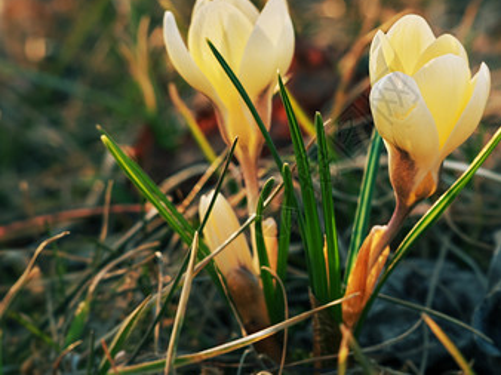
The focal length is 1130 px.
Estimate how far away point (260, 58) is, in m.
0.29
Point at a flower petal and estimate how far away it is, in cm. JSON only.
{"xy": [267, 48], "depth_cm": 28.8}
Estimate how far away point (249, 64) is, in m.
0.29
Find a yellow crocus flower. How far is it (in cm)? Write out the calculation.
Position in the image: (423, 103)
Edges: (420, 199), (423, 18)
Apparent size = sqrt((423 - 420)^2 + (199 - 18)^2) = 181 px
Actual size ≈ 4.3 cm
Distance = focal length * actual size / apparent size = 1130 * 4.3 / 181 = 26.8 cm
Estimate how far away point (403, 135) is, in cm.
26.8
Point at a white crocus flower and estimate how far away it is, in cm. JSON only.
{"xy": [245, 58], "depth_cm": 28.7}
